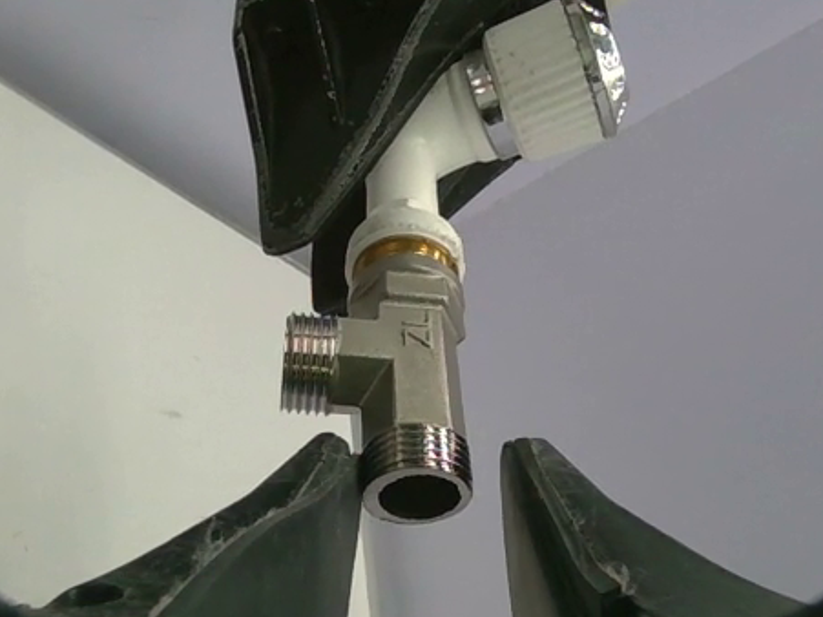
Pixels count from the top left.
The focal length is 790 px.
distance, fingertips to the metal fitting at (371, 364): 2.3 centimetres
